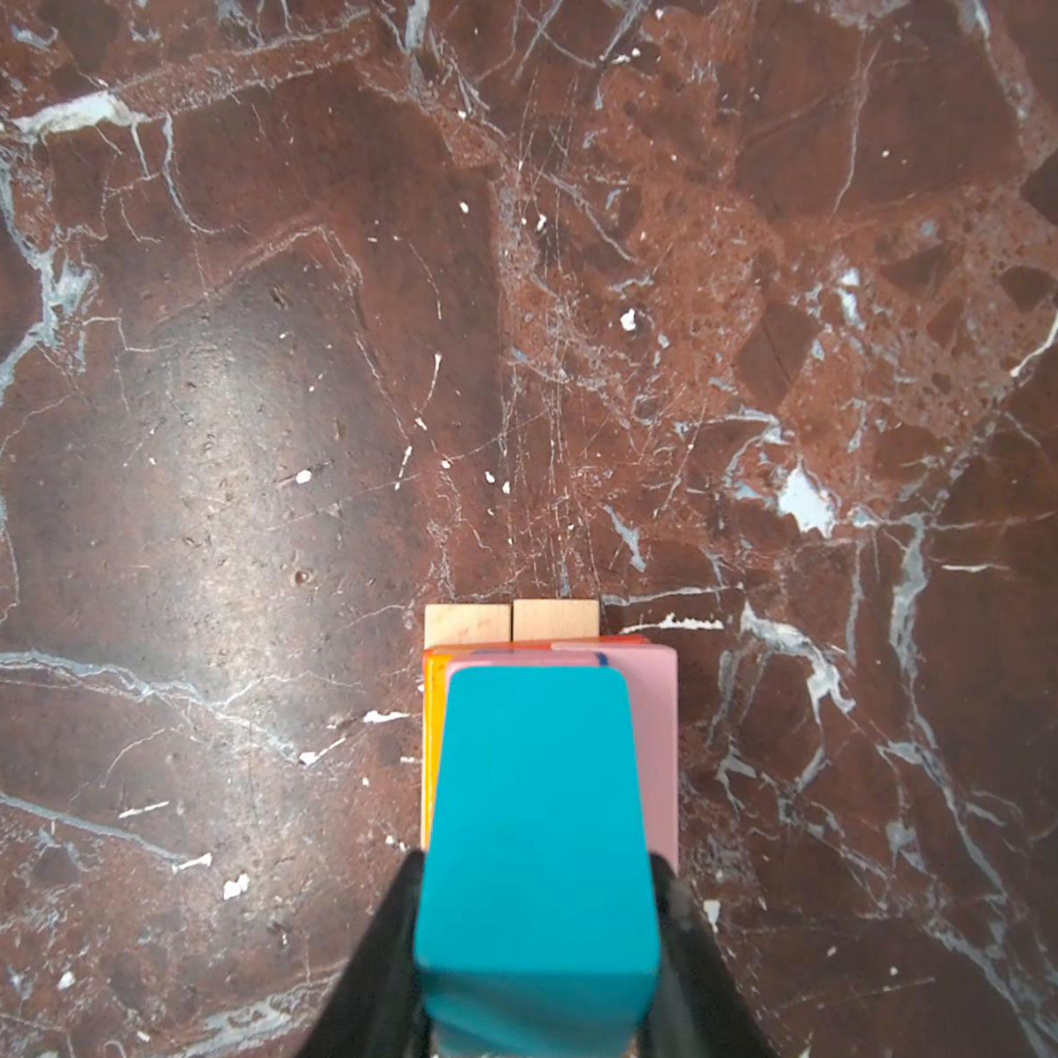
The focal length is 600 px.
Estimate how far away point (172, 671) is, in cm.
18.6
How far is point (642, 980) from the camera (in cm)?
7.2
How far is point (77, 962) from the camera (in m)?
0.18
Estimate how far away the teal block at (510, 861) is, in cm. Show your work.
Actual size ≈ 3.0 cm
Endpoints: (426, 861), (648, 863)
Size in the image = √((648 - 426)² + (863 - 861)²) = 222 px
Distance from the camera = focal length × actual size / size in the image = 600 × 3.0 / 222 = 8.1 cm
